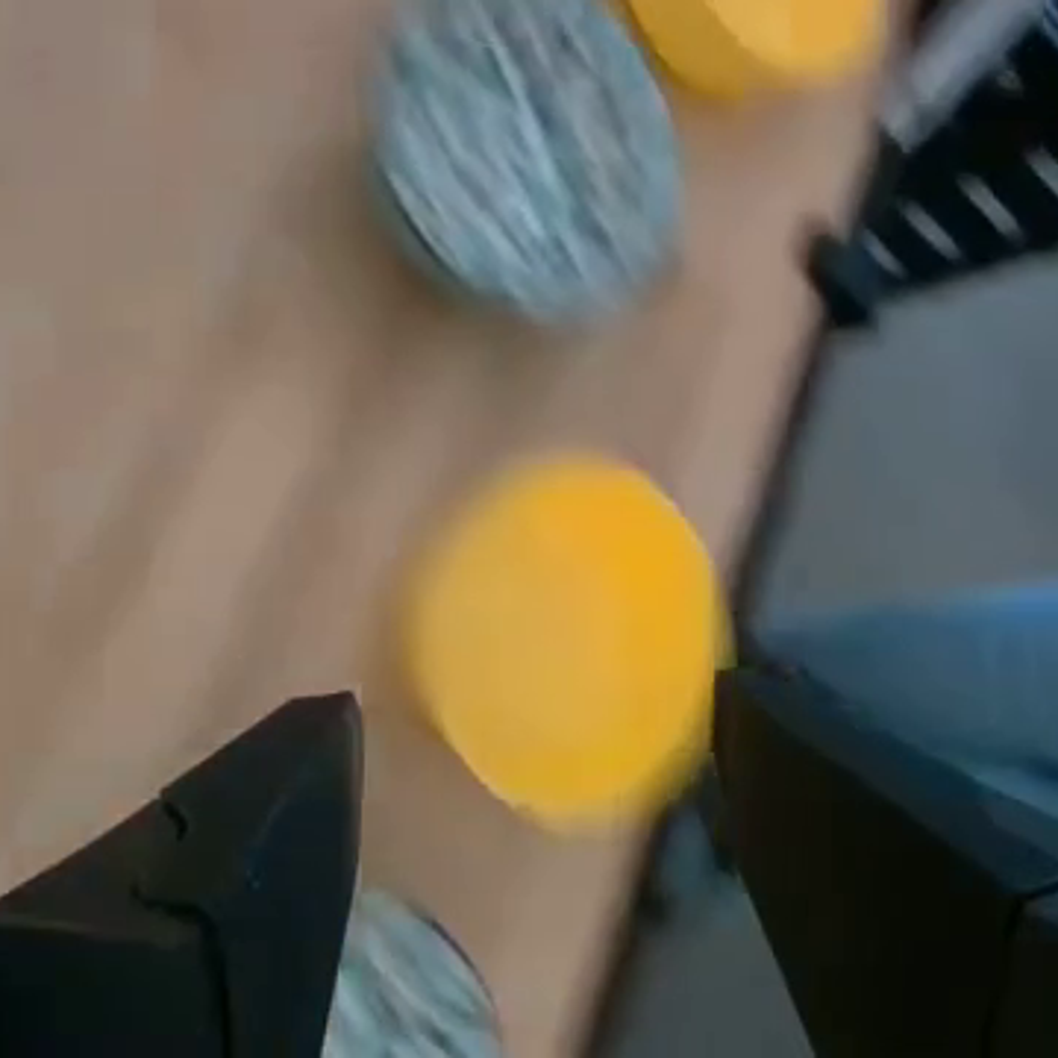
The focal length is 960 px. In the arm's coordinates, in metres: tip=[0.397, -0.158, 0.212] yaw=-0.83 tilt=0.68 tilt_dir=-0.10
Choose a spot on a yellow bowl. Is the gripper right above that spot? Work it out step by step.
Yellow bowl: pixel (565, 589)
Going straight down, the gripper lands at: (116, 654)
Offset right in the picture ≈ 0.160 m
Offset up in the picture ≈ 0.022 m
Picture right, in the arm's axes = (cos(yaw), sin(yaw)) = (cos(-0.83), sin(-0.83)) = (0.675, -0.738)
Picture up, in the arm's axes = (-sin(yaw), cos(yaw)) = (0.738, 0.675)
Move = offset right × picture right + offset up × picture up = 0.160 × (0.675, -0.738) + 0.022 × (0.738, 0.675) = (0.124, -0.103) m
Goal = tip + move = (0.397, -0.158) + (0.124, -0.103) = (0.521, -0.261) m
Length of the move = √(0.124² + (-0.103)²) = 0.161 m
Lined up (within 0.02 m)? 0.161 ≥ 0.02, so no
